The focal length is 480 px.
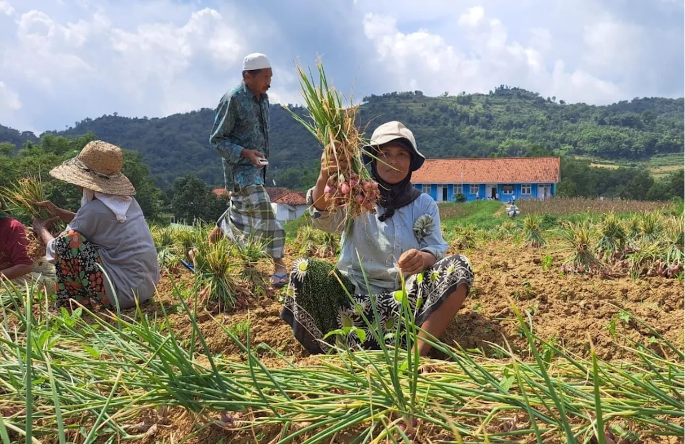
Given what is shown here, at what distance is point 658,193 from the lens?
36750mm

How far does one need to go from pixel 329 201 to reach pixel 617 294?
6.86 ft

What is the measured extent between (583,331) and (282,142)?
66.5 m

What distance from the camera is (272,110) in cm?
7262

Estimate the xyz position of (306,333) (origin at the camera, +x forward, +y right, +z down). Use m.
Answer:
(2.39, -0.18, 0.56)

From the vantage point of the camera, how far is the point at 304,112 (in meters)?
2.45

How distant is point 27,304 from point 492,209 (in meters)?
26.4

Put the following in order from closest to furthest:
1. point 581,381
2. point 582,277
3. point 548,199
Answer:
point 581,381
point 582,277
point 548,199

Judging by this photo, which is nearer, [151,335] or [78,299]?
[151,335]

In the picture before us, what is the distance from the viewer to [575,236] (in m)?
3.89

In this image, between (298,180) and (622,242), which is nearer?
(622,242)

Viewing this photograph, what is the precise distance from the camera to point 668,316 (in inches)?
104

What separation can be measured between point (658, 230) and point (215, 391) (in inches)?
167

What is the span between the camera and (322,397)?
4.01 feet

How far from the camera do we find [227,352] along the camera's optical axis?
8.34 ft

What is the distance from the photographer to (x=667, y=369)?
4.25ft

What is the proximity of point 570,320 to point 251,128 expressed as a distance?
2641 mm

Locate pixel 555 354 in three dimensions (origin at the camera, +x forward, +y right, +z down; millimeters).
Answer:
(2158, 962, 599)

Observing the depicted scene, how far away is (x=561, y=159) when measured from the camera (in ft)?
170

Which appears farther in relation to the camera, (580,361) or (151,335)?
(580,361)

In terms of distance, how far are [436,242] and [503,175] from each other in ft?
142

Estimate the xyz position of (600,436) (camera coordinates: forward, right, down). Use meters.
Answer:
(0.77, 0.41, 0.35)

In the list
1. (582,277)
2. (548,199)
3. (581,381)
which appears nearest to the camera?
(581,381)
